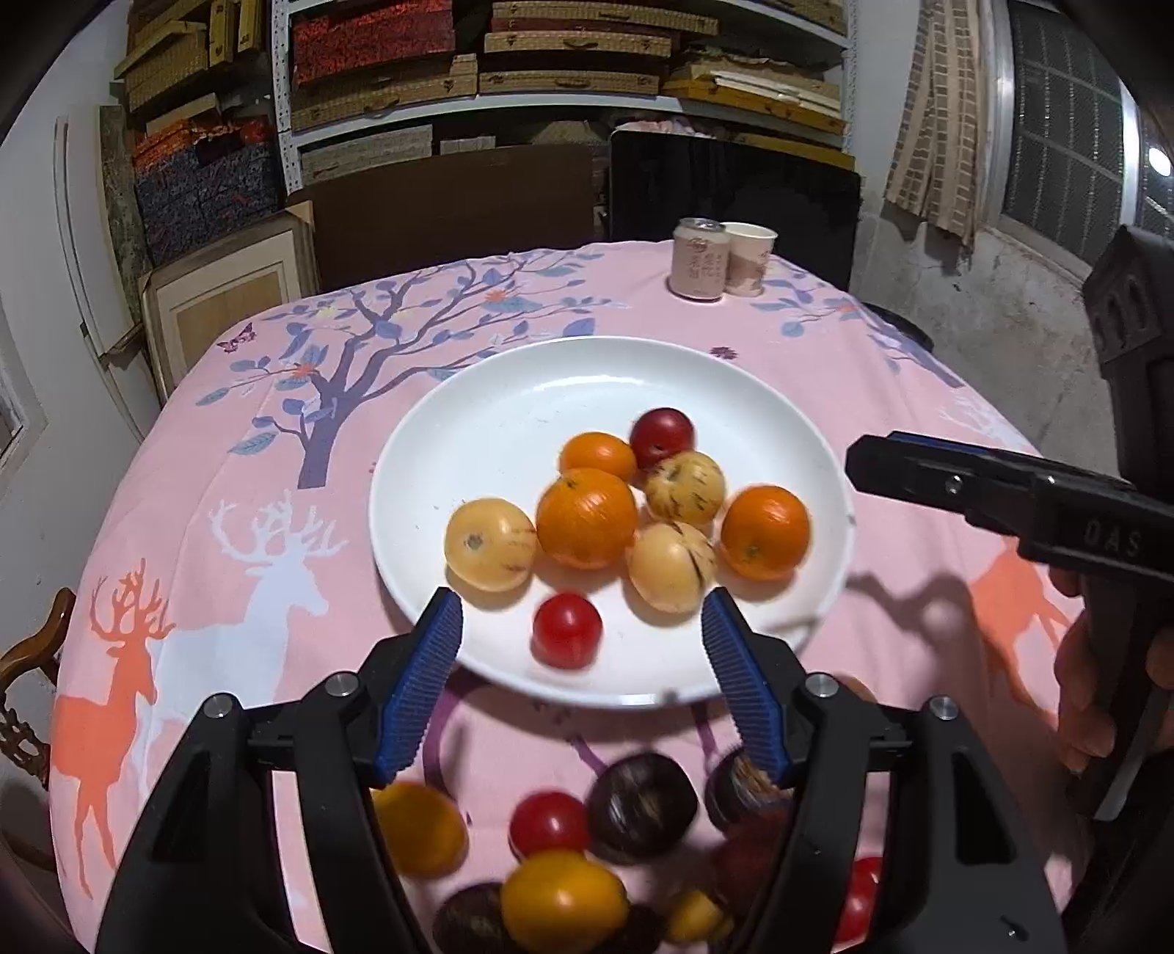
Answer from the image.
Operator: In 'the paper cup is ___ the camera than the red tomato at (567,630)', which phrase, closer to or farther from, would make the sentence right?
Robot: Farther from.
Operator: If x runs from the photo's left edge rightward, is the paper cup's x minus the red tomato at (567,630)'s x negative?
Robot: No.
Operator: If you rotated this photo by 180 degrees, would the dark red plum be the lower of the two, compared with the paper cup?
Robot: No.
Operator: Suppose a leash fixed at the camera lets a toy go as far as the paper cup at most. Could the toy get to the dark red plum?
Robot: Yes.
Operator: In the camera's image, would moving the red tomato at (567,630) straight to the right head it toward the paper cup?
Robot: Yes.
